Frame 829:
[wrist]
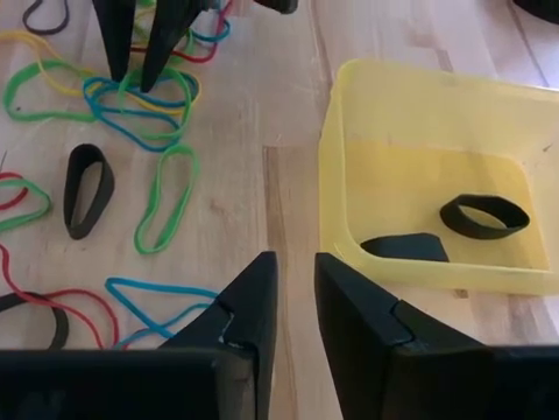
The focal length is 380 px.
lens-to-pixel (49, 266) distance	0.21 m.
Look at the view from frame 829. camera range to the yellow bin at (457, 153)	0.30 m.
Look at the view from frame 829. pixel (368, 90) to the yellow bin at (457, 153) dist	0.10 m.
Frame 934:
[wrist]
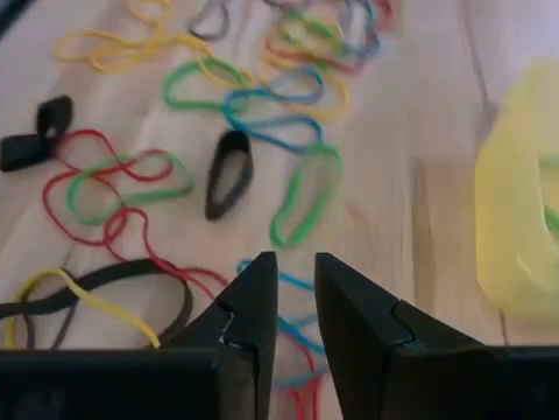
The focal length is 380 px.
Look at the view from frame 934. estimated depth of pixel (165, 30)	0.30 m.
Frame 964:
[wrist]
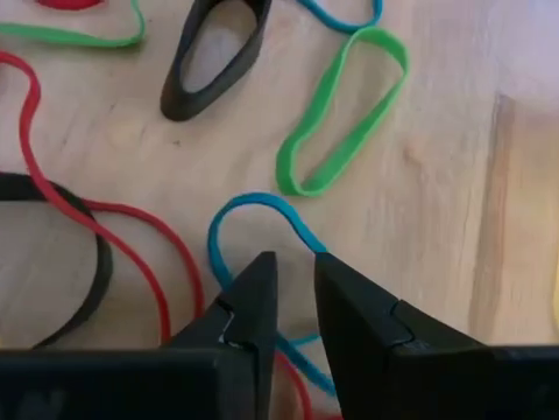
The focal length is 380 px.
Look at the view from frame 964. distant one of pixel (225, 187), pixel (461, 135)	Pixel (461, 135).
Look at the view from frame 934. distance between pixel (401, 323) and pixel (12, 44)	0.35 m.
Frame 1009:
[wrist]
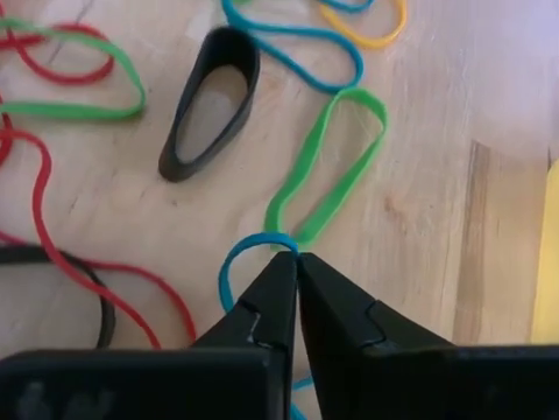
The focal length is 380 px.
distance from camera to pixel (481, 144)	0.17 m.
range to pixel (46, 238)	0.10 m.
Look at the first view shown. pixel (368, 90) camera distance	0.25 m.
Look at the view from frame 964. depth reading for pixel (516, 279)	0.14 m.
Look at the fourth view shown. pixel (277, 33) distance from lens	0.16 m.
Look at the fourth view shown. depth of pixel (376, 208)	0.15 m.
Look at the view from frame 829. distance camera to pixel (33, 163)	0.23 m.
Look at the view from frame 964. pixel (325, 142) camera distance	0.13 m.
